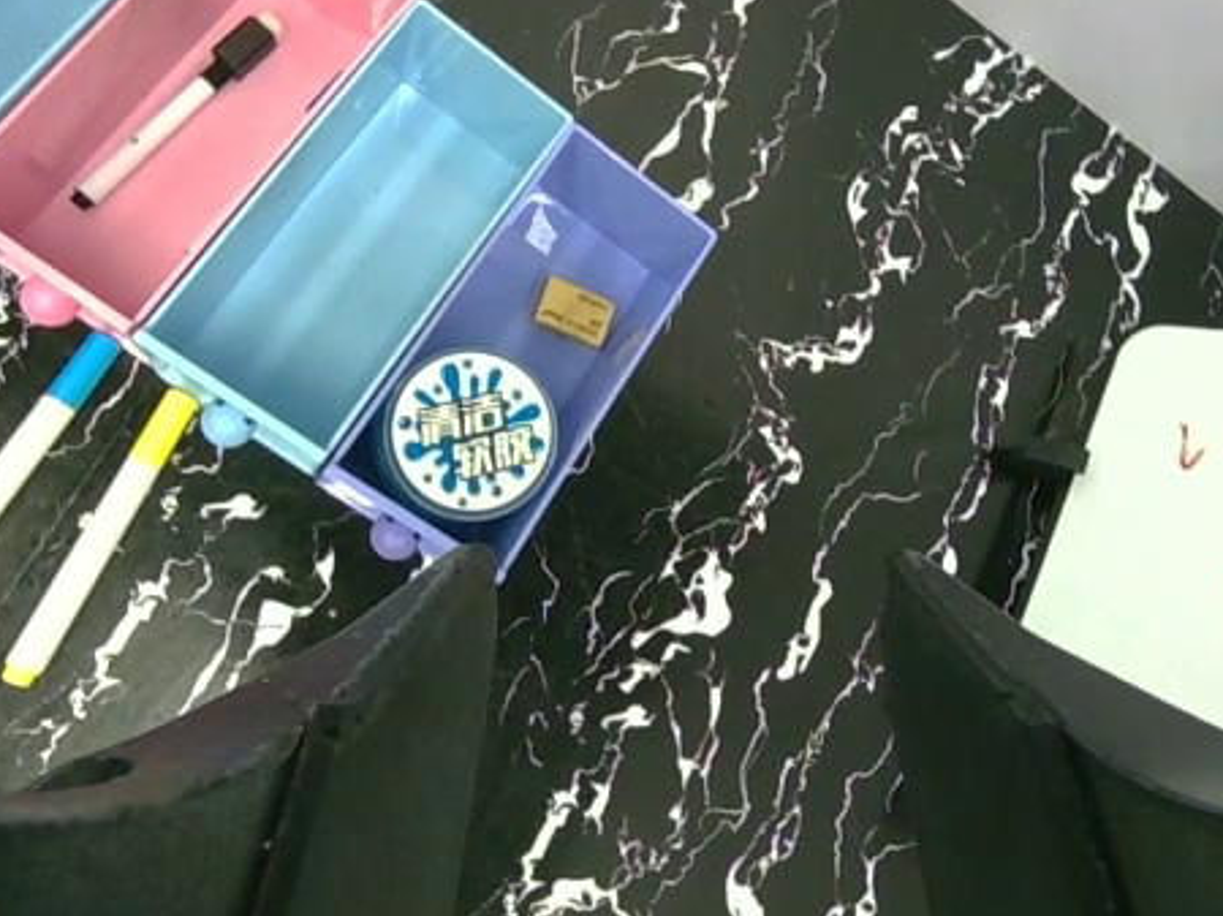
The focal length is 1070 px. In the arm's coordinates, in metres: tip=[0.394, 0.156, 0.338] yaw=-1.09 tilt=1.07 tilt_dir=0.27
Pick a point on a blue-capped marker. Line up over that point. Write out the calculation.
Blue-capped marker: pixel (39, 433)
Where the gripper would land: (421, 595)
Error right in the picture ≈ -0.147 m
Error up in the picture ≈ 0.061 m
Picture right, in the arm's axes = (cos(yaw), sin(yaw)) = (cos(-1.09), sin(-1.09)) = (0.462, -0.887)
Picture up, in the arm's axes = (-sin(yaw), cos(yaw)) = (0.887, 0.462)
Move = error right × picture right + error up × picture up = -0.147 × (0.462, -0.887) + 0.061 × (0.887, 0.462) = (-0.014, 0.159) m
New position = tip + move = (0.394, 0.156) + (-0.014, 0.159) = (0.380, 0.315) m
Length of the move = √((-0.014)² + 0.159²) = 0.160 m
Lined up before moving (within 0.02 m)? 0.160 ≥ 0.02, so no
